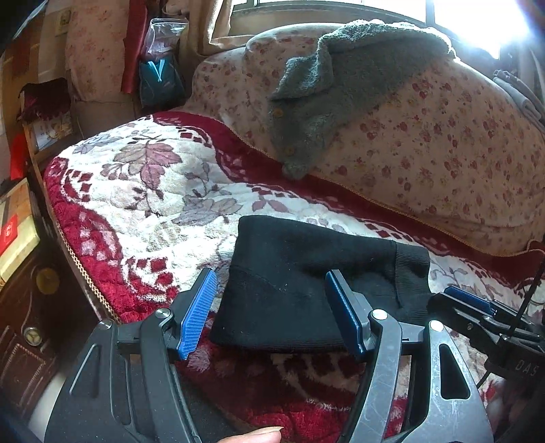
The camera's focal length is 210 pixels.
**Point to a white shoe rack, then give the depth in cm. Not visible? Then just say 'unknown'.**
unknown

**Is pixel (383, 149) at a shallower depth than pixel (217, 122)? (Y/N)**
Y

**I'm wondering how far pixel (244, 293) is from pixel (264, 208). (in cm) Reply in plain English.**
distance from pixel (264, 208) to pixel (244, 293) is roughly 23.7 cm

